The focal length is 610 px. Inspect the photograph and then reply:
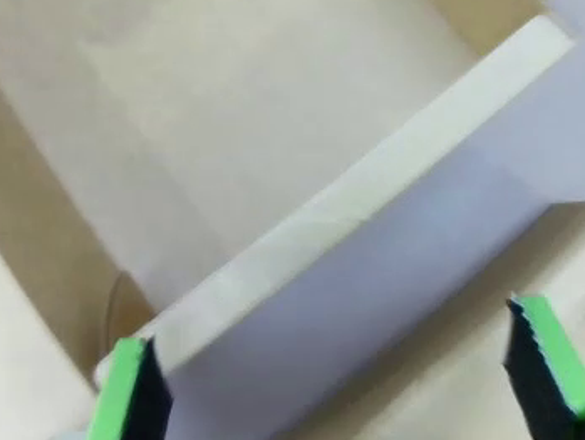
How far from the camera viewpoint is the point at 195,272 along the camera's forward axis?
262 millimetres

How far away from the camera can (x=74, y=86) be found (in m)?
0.266

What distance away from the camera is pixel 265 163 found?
25.8cm

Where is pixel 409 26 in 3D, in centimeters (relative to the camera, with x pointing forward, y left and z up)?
(25.0, -5.1, 8.3)

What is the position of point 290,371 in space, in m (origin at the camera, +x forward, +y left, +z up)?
(0.261, 0.001, -0.066)

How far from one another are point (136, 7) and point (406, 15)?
0.123m

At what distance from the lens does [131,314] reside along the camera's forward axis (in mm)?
241

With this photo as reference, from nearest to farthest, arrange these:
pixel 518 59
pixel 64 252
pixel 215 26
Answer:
pixel 518 59 → pixel 64 252 → pixel 215 26

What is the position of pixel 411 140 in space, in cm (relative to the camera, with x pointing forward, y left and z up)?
(16.4, -3.3, 2.2)

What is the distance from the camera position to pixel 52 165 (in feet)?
0.876

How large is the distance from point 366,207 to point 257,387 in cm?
12.8

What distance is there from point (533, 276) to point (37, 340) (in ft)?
0.518

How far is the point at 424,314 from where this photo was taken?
25.4cm

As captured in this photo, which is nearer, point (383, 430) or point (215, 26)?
point (383, 430)

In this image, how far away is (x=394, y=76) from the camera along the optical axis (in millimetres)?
252

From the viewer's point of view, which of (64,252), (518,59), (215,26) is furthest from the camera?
(215,26)

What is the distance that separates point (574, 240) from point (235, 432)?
16.8 centimetres

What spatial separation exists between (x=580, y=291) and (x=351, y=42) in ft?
0.474

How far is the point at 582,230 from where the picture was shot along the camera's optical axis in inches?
7.05

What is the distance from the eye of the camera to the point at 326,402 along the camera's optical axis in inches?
10.12

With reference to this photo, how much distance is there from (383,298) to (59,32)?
19.3cm

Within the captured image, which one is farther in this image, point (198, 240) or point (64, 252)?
point (198, 240)

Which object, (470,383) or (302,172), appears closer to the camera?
(470,383)
